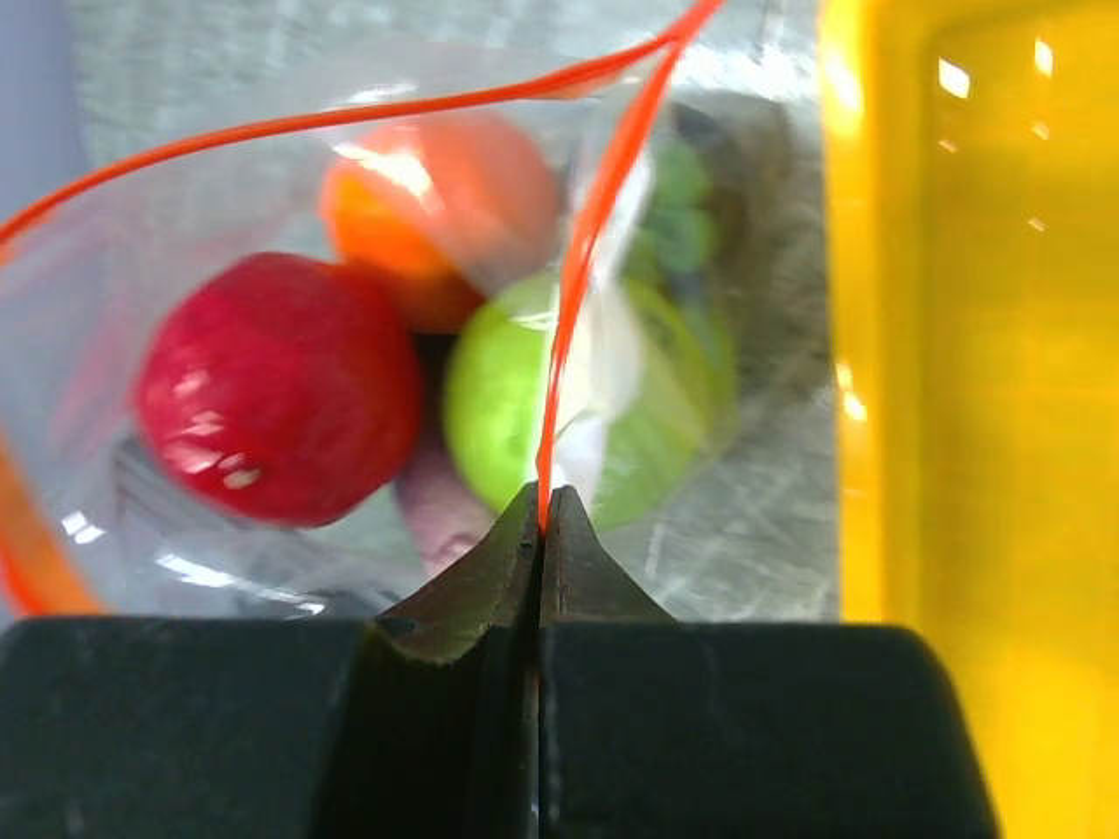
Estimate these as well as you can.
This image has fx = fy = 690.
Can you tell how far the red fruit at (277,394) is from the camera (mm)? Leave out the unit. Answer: 166
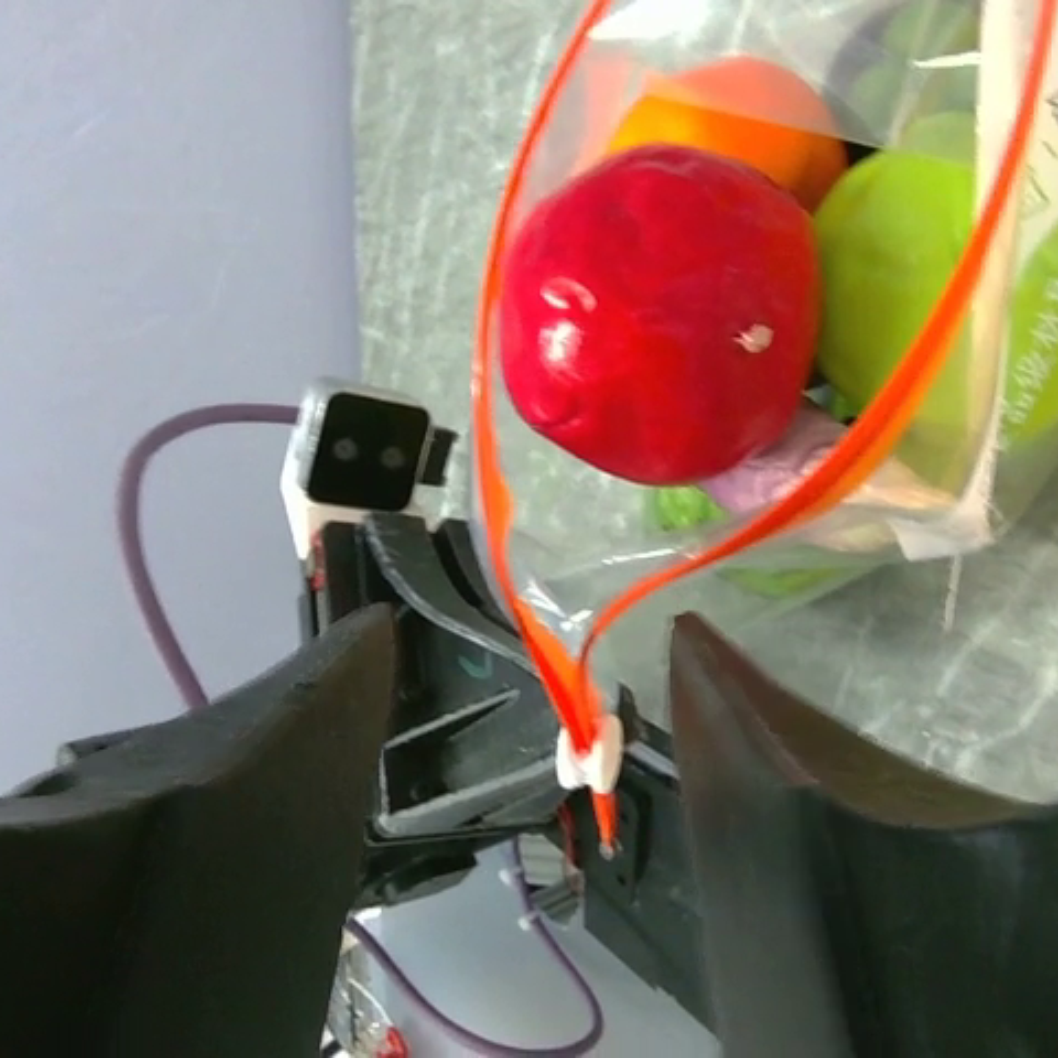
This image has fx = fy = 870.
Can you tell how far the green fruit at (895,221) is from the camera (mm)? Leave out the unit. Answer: 182
